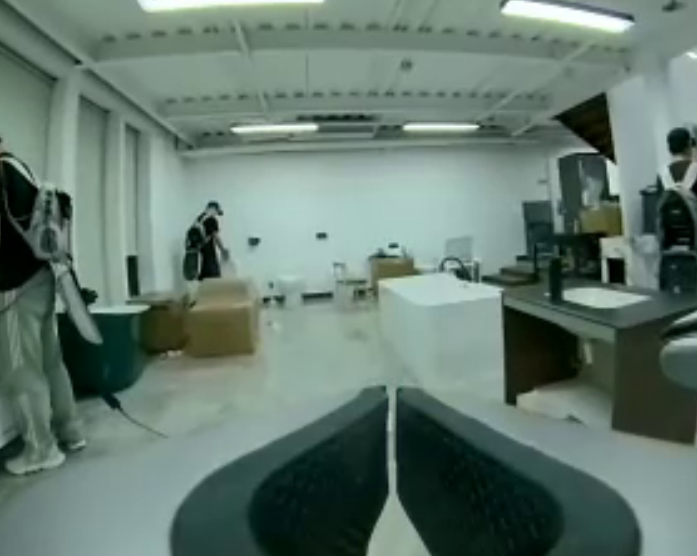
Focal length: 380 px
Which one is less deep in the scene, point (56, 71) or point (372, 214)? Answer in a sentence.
The nearer one is point (56, 71).
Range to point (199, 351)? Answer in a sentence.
Its depth is about 3.74 m.
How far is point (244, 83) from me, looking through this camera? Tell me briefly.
Estimated at 4.16 m.
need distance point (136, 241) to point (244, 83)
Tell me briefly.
roughly 2.51 m
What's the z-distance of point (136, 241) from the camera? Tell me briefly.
Maybe 4.77 m.
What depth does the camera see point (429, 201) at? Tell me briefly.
About 5.41 m from the camera.
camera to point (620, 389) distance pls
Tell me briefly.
Looks like 1.09 m.
